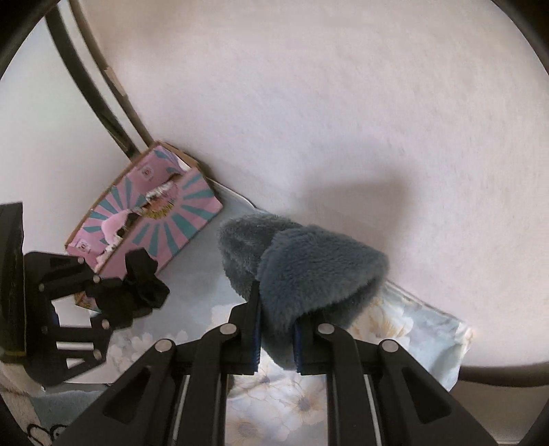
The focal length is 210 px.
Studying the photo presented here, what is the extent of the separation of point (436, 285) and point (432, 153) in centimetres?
12.5

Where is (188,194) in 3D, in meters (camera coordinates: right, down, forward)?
(-0.115, -0.050, 0.262)

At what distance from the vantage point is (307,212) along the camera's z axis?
203mm

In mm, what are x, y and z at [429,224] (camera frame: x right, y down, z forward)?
(98, -4, 107)

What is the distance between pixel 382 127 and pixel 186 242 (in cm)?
29.1

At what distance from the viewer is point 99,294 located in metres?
0.126

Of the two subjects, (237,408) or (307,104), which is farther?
(237,408)

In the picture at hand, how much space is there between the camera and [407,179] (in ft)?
0.323

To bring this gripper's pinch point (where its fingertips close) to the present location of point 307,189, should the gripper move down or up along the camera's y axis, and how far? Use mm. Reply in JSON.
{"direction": "up", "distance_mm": 71}

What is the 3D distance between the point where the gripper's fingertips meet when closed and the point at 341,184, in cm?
8.4

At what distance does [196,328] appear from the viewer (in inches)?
9.39

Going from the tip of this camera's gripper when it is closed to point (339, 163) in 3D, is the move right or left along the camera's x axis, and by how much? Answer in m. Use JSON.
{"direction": "right", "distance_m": 0.041}

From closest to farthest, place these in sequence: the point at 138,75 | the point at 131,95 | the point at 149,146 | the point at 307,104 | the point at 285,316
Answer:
the point at 285,316 → the point at 307,104 → the point at 138,75 → the point at 131,95 → the point at 149,146

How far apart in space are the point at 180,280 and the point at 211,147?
185 mm

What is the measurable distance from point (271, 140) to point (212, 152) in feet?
0.361

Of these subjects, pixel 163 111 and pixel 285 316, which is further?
pixel 163 111

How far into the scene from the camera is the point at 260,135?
0.509 ft

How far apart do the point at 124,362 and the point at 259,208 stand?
0.325 meters

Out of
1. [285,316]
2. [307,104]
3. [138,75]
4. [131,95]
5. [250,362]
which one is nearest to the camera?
[250,362]

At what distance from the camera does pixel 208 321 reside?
0.789ft

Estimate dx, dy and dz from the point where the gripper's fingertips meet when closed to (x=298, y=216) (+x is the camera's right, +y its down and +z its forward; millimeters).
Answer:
(24, -52, 93)

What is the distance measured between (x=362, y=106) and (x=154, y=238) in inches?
10.83

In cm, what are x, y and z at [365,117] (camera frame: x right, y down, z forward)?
(4.6, -5.8, 8.9)

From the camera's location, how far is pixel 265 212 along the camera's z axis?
0.896 ft

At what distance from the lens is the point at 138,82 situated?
0.193 meters

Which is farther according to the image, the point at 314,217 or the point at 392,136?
the point at 314,217

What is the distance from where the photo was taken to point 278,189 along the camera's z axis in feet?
0.677
